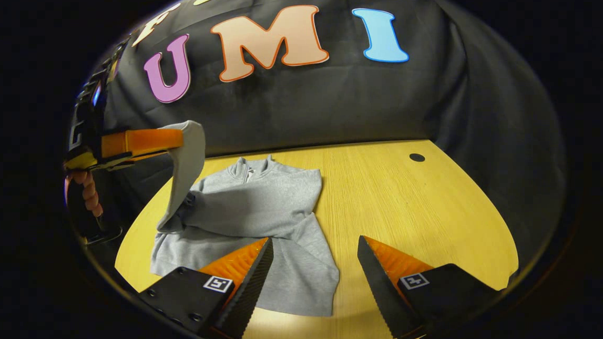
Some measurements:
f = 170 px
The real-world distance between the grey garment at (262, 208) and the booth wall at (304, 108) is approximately 386 mm.
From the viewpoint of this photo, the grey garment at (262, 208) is 343 mm away.
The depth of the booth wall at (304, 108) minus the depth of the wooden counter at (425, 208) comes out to 245 mm.
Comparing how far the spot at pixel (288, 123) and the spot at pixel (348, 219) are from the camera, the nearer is the spot at pixel (348, 219).
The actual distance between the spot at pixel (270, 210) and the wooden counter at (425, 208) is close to 335 mm.
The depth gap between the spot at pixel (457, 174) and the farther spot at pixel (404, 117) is 176 mm.
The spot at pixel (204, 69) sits 412 mm from the camera.
